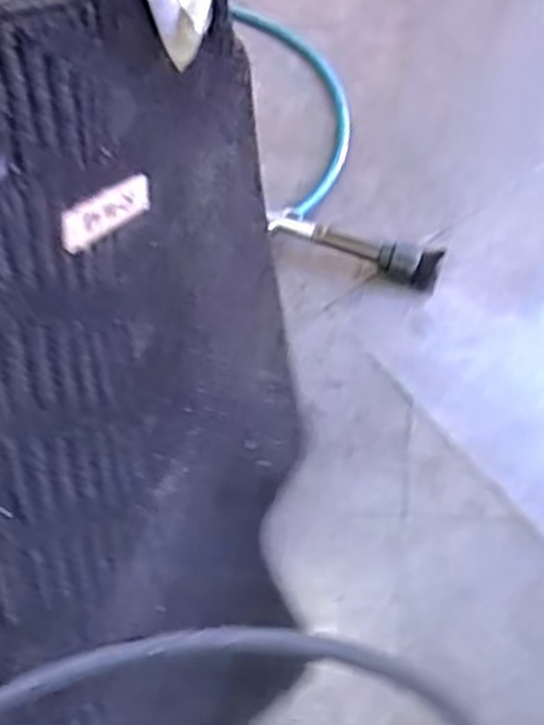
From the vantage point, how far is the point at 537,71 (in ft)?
3.647

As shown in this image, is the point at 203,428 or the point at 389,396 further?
the point at 389,396

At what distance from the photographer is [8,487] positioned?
0.459m

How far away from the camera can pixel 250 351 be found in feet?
2.510

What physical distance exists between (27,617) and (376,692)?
380mm

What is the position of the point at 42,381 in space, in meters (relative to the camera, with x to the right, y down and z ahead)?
(-0.124, 0.012, 0.472)

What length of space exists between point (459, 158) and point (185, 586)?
0.629m

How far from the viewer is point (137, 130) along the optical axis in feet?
1.766

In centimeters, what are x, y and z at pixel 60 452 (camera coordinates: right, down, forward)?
(-12.1, 5.3, 49.8)

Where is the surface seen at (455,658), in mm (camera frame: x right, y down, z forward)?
(171, 277, 768)

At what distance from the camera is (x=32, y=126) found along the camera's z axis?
0.445 metres

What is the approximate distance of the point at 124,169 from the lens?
531 mm

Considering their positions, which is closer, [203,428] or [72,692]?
[72,692]

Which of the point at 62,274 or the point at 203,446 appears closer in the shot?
the point at 62,274

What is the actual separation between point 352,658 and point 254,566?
0.245 m

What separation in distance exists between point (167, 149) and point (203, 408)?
0.681 feet

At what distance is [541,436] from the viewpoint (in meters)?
0.857

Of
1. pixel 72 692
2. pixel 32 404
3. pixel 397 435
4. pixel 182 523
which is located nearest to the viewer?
pixel 32 404

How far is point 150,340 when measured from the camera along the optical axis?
594mm

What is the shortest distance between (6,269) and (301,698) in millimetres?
502

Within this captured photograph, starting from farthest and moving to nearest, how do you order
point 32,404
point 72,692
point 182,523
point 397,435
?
point 397,435, point 182,523, point 72,692, point 32,404

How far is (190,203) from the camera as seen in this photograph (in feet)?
2.088

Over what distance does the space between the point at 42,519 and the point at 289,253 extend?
1.794 feet
